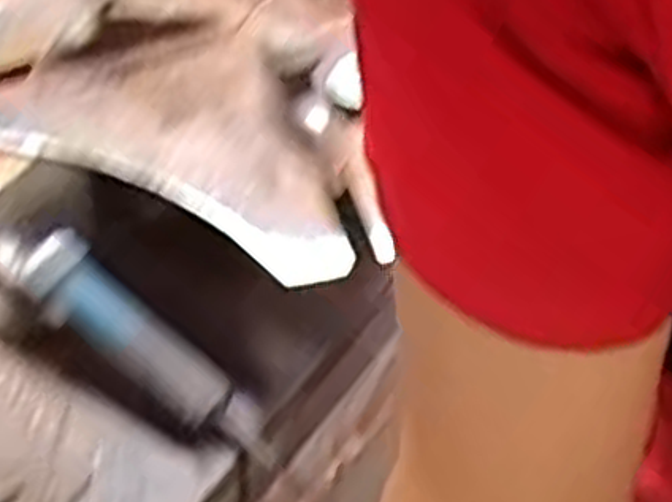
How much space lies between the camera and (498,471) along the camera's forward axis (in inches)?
13.78

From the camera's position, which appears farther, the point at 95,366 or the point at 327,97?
the point at 95,366

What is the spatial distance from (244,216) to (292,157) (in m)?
0.069

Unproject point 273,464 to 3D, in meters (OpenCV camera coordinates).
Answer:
(-0.059, 0.200, 1.039)

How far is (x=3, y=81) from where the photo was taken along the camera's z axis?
1.060 m

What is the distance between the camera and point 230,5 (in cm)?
105.8

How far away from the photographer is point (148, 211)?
107.8 centimetres

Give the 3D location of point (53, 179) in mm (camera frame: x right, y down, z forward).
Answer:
(-315, -79, 1238)

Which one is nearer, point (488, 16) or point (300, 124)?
point (488, 16)

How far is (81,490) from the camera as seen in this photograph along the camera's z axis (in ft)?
3.252

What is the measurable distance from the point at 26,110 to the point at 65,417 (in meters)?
0.284

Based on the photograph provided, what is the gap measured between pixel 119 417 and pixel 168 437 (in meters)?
0.055

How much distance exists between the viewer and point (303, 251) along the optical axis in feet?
3.013

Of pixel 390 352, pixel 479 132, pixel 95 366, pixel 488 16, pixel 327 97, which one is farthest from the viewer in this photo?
pixel 390 352

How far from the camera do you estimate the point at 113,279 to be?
40.42 inches

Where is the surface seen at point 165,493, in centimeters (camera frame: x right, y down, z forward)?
(-15.1, 21.6, 98.6)

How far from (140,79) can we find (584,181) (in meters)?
0.789

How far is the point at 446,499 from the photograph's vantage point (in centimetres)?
36.0

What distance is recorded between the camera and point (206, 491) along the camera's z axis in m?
0.996

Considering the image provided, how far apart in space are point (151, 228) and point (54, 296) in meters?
0.118

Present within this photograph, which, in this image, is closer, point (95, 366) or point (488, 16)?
point (488, 16)

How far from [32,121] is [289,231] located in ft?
0.839

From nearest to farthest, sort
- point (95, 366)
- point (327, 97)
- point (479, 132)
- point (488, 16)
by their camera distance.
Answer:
1. point (488, 16)
2. point (479, 132)
3. point (327, 97)
4. point (95, 366)
